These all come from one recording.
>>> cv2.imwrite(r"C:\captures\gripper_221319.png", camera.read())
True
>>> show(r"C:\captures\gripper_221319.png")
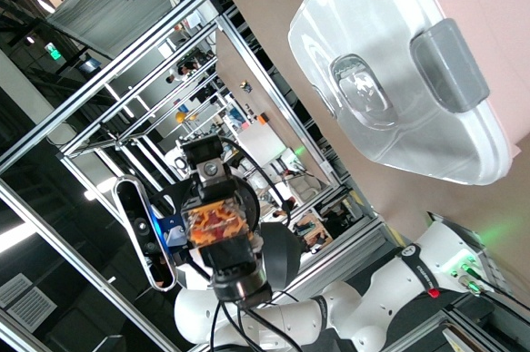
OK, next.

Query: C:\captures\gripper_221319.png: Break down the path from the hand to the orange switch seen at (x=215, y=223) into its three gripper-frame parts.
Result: Left by 1.5 cm, up by 4.9 cm and forward by 6.9 cm
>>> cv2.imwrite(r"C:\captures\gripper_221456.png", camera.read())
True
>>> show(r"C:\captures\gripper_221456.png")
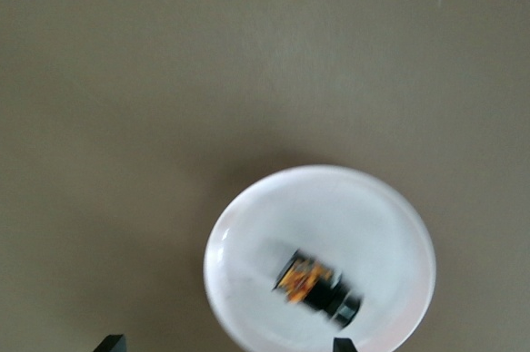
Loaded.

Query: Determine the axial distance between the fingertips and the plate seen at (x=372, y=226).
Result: 12.1 cm
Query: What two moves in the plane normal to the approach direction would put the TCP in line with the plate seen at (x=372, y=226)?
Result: Right by 10.5 cm and up by 4.0 cm
